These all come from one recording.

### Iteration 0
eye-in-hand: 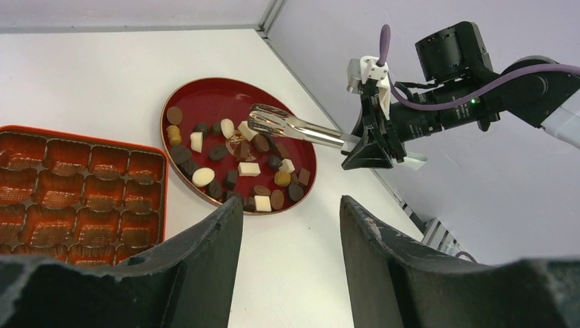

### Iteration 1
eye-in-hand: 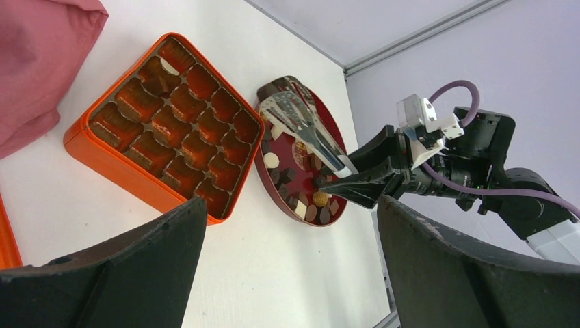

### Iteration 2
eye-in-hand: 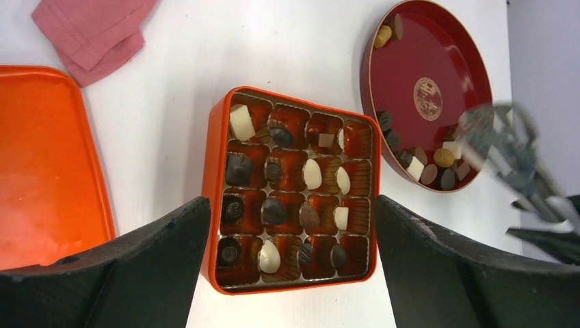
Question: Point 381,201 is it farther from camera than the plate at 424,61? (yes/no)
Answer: no

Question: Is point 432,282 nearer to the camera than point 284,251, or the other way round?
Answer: point 432,282

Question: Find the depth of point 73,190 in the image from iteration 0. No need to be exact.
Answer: 35 cm

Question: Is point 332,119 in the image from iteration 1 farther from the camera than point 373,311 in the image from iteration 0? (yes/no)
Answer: yes

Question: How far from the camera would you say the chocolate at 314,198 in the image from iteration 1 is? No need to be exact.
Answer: 58 cm

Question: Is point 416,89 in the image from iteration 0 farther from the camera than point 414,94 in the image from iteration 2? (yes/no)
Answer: no

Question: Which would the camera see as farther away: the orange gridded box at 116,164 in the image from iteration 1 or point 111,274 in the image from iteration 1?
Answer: the orange gridded box at 116,164 in the image from iteration 1

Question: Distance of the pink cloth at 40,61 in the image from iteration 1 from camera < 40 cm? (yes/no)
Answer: yes

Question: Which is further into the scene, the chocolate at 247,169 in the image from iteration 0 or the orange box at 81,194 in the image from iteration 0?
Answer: the chocolate

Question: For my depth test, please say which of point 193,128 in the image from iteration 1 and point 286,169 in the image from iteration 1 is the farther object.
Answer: point 286,169 in the image from iteration 1

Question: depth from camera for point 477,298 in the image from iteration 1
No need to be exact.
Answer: 7 cm

